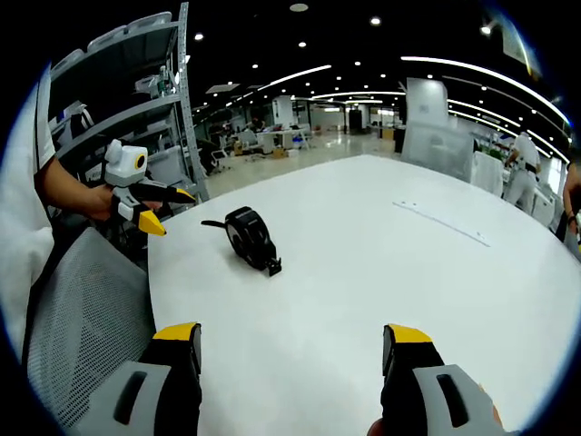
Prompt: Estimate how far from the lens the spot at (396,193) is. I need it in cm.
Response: 47.1

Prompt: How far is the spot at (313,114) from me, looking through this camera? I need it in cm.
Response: 536.3

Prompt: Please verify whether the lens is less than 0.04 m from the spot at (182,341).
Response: Nope

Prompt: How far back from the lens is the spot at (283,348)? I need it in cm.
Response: 17.9

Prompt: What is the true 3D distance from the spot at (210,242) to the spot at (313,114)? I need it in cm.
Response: 627.5

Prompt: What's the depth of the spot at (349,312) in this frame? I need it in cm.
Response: 20.9

